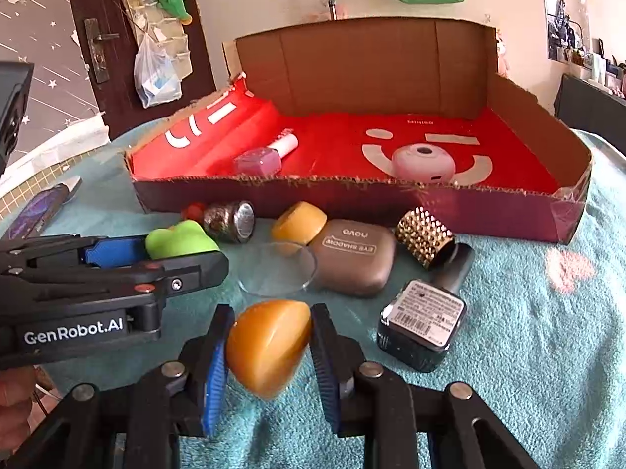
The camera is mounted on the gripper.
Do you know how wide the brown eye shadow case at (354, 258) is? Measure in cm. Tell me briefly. Looks like 4.4 centimetres.
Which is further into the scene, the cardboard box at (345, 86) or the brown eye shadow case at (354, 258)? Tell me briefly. Probably the cardboard box.
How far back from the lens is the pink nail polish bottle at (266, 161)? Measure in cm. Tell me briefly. The camera is 26.7 centimetres from the pink nail polish bottle at (266, 161).
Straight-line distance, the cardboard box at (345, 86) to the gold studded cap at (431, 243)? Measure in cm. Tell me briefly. Looks like 30.4 centimetres.
